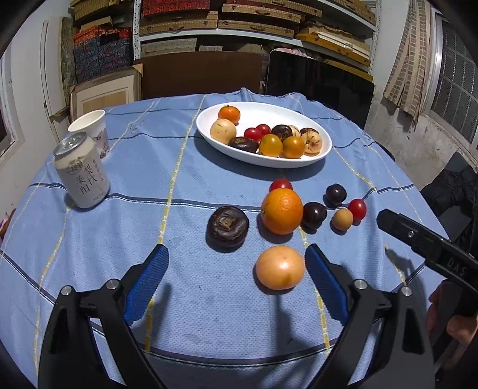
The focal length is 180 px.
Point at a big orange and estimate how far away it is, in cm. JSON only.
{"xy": [281, 208], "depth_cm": 16.8}
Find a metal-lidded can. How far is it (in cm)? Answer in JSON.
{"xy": [80, 169], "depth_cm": 15.5}
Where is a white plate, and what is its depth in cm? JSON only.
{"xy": [254, 114], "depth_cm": 39.9}
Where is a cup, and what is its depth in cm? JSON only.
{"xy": [92, 123], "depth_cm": 19.9}
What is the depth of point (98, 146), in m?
0.233
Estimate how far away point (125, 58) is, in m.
0.855
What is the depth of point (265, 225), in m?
0.184
